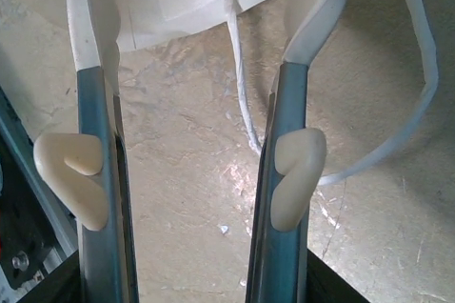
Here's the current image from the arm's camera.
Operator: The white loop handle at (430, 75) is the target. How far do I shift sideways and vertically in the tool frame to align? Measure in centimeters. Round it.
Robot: right by 9, up by 3
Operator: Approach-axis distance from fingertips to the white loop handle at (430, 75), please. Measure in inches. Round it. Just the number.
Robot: 3
